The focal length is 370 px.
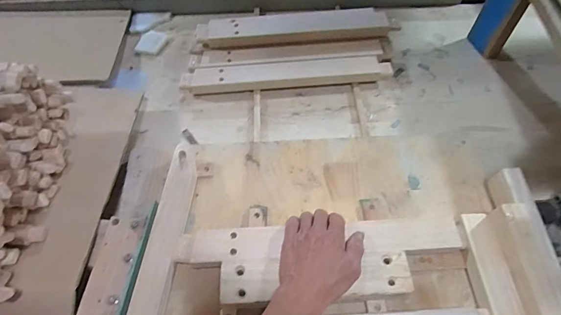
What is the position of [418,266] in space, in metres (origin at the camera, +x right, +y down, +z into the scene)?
(0.202, 0.160, 0.539)

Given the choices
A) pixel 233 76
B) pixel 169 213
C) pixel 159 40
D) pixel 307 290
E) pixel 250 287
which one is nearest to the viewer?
pixel 307 290

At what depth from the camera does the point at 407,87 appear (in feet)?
2.53

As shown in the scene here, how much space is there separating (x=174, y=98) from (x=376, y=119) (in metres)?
0.41

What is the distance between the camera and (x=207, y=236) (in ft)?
1.74

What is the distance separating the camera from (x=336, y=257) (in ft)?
1.53

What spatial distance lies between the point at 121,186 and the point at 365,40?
22.29 inches

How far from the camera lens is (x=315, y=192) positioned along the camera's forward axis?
609 mm

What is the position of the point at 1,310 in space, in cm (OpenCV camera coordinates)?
(-34.4, 19.0, 45.6)

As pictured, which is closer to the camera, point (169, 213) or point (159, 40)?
point (169, 213)

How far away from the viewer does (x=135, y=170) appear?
0.63m

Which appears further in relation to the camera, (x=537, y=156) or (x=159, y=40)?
(x=159, y=40)

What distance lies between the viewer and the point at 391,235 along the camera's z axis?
20.57 inches

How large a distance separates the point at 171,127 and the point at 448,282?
549mm

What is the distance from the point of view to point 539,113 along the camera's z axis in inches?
28.17

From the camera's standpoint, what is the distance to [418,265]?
54.1 centimetres

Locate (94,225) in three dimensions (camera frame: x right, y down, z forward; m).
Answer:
(-0.260, 0.096, 0.516)

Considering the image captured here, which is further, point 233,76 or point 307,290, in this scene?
point 233,76

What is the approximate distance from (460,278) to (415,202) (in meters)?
0.13

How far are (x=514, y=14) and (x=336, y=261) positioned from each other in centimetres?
61.6

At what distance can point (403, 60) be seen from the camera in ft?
2.64

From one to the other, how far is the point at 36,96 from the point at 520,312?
71.8 cm

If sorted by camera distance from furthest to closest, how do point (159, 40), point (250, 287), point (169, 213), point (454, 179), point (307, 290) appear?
1. point (159, 40)
2. point (454, 179)
3. point (169, 213)
4. point (250, 287)
5. point (307, 290)
